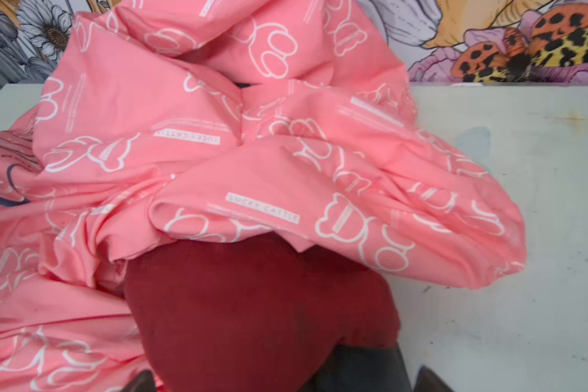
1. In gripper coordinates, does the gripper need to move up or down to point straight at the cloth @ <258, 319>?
down
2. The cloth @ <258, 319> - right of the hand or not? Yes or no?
no
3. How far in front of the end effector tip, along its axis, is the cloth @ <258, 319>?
5.5 centimetres
